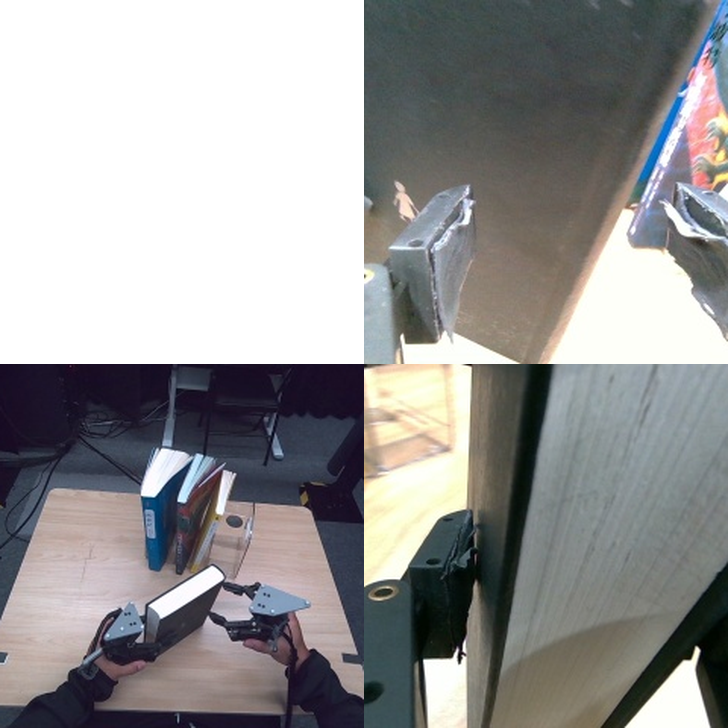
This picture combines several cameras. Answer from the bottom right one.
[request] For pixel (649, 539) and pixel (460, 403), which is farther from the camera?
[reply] pixel (460, 403)
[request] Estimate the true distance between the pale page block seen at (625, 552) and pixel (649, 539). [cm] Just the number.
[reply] 0.4
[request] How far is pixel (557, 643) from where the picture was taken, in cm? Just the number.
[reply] 6.9
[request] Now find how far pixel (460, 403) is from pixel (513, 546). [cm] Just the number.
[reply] 42.8
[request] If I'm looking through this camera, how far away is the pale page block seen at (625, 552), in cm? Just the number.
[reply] 5.5
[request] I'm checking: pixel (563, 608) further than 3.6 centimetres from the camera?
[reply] yes
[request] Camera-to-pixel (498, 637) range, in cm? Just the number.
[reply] 6.5
